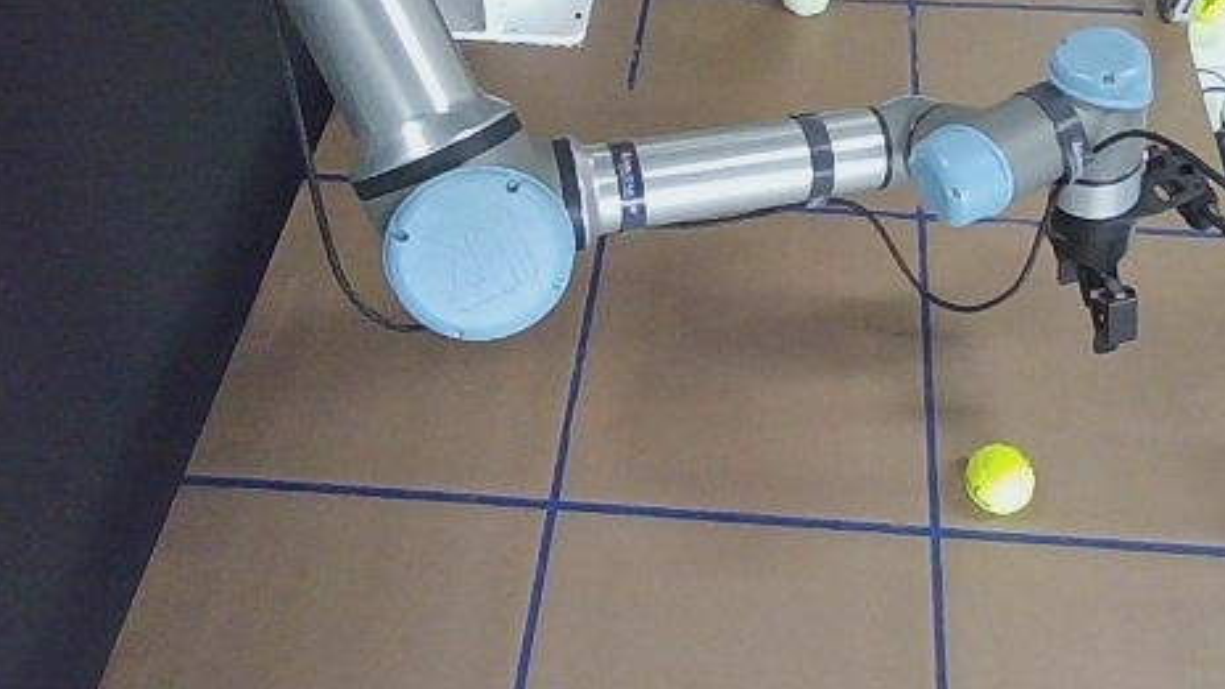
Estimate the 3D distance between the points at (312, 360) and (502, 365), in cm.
21.9
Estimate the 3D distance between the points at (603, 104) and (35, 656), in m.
0.878
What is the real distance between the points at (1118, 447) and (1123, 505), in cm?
6.4
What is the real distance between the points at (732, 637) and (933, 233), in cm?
54.2
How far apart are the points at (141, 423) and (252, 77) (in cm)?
45.8
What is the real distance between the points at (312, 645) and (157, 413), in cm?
38.6
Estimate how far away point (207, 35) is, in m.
1.162
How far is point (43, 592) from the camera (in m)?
0.983
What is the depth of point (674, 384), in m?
1.101
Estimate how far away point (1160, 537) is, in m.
1.004
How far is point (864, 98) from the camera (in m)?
1.350
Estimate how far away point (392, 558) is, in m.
0.987
